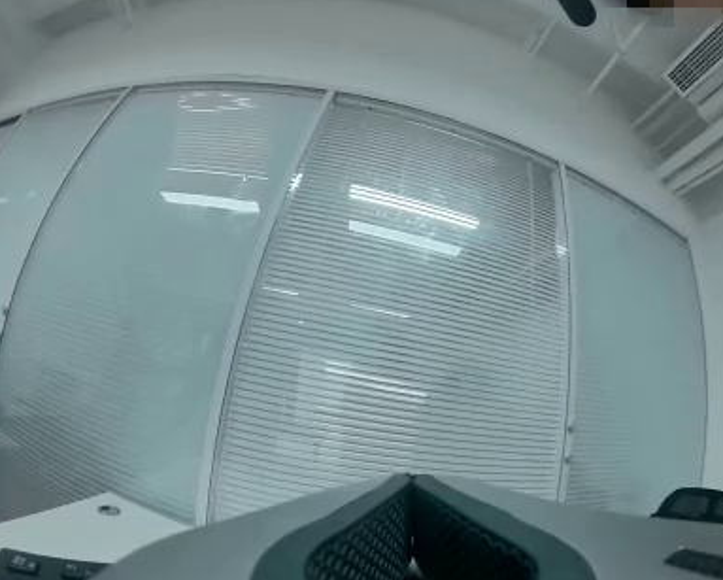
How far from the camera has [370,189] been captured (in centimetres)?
94.7

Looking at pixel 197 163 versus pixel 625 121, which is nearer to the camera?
pixel 197 163

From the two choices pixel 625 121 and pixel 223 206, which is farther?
pixel 625 121

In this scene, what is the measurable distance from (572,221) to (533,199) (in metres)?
0.19

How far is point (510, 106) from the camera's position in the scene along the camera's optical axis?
117.7cm

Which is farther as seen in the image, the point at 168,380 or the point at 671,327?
the point at 671,327

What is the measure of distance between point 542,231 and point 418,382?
2.424 ft

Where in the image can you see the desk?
[55, 524]

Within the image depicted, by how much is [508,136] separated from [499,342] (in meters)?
0.89

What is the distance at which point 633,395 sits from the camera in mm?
718

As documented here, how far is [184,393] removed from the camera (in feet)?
2.28

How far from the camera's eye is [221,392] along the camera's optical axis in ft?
2.29

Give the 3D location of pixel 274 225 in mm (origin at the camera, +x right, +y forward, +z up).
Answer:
(-265, 880, 198)

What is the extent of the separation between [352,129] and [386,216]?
1.355 feet

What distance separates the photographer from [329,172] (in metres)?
0.96

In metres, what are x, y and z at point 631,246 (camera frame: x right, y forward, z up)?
(1.183, 0.954, 0.250)

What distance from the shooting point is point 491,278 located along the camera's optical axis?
854 mm

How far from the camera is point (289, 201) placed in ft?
3.00
